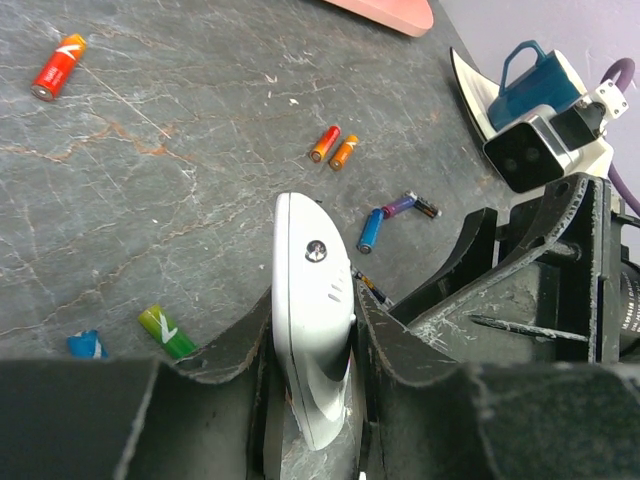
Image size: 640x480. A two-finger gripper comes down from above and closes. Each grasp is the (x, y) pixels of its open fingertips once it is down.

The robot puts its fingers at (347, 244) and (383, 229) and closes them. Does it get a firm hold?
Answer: No

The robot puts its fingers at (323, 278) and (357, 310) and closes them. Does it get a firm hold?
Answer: No

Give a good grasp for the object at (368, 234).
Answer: [[353, 218], [382, 243]]

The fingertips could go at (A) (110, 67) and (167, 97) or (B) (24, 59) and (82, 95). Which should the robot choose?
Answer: B

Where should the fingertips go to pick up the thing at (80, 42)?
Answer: [[22, 52], [93, 86]]

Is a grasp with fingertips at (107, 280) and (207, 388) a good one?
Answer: Yes

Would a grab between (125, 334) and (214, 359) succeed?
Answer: No

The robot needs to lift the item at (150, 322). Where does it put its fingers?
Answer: [[130, 357], [189, 309]]

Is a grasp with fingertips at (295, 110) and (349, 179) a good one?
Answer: No

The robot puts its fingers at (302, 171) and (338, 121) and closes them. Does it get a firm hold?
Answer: Yes

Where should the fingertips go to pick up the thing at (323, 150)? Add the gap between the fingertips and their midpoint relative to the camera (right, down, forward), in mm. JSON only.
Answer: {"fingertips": [[312, 172], [331, 121]], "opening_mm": 69, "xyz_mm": [-3, -76, 312]}

